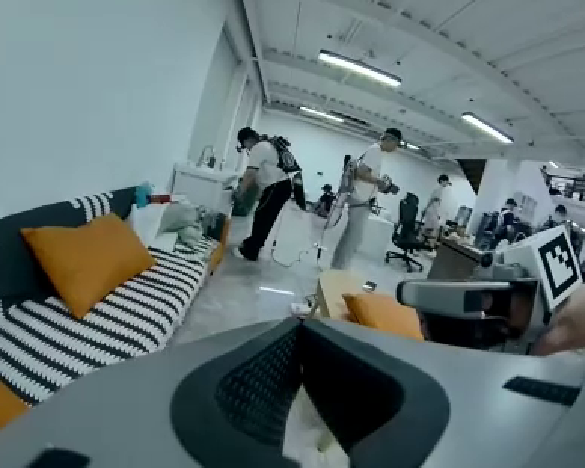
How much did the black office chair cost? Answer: The photo doesn't show what the chair cost, so I can't tell.
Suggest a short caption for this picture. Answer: People with backpack gear in a bright workspace
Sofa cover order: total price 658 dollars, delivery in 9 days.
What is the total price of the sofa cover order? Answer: 658 dollars
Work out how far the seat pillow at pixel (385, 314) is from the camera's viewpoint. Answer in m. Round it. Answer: About 0.9 m
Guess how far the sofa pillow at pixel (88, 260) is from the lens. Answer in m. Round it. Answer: About 0.7 m
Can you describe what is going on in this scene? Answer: This is a bright indoor room with long ceiling lights, where a couple of people wearing caps and backpack-like gear stand in the middle while others are farther back near desks. A sofa with a striped cover sits on the left, and dark gripper parts fill the bottom of the view.
